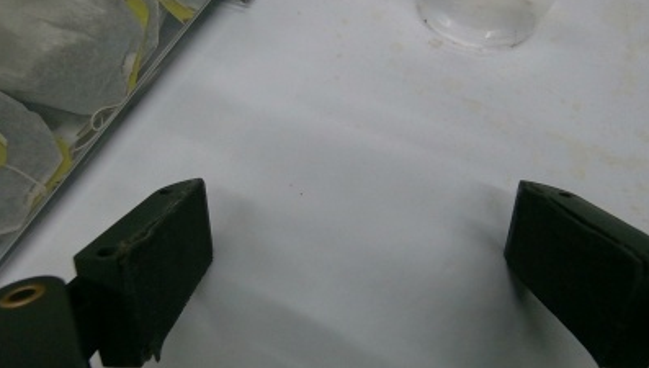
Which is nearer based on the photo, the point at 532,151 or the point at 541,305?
the point at 541,305

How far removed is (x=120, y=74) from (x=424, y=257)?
10.7cm

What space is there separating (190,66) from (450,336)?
12.4 centimetres

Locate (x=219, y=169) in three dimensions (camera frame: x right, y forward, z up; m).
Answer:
(-0.033, 0.114, 0.005)

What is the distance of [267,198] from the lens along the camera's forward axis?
4.30 inches

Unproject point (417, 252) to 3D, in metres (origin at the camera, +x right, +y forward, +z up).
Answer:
(0.027, 0.102, -0.020)

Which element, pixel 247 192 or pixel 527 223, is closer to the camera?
pixel 527 223

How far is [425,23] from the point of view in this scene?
0.144m

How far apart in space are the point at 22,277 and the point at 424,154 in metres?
0.123

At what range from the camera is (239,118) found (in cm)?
12.2

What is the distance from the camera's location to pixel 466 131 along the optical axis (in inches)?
4.73

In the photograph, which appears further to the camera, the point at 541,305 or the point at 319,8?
the point at 319,8

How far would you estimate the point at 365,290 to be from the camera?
0.318 feet

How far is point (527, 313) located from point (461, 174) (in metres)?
0.044

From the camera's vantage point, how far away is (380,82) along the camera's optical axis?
0.130m

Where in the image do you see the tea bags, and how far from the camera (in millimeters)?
(41, 80), 90 millimeters

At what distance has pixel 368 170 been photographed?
114 millimetres

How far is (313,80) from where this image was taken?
0.130m
